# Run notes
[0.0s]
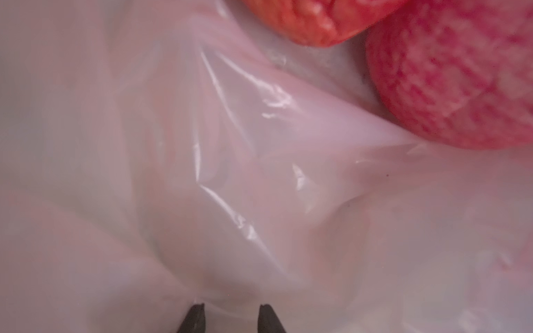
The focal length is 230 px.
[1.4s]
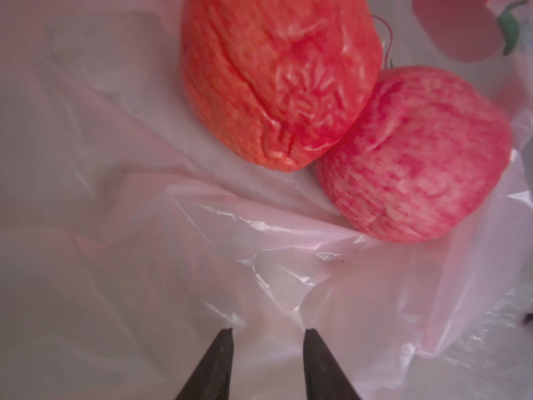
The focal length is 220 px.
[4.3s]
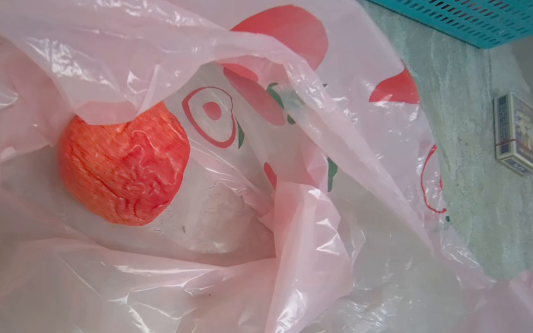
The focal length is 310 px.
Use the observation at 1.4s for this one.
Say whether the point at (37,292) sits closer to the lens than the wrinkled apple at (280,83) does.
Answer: Nope.
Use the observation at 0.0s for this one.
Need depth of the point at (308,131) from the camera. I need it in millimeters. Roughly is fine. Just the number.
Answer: 84
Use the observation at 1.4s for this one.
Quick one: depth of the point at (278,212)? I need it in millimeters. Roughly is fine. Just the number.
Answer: 123
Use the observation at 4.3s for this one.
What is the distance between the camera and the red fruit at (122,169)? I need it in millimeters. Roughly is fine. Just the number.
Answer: 142
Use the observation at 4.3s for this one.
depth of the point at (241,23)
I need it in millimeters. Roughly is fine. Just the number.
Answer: 149
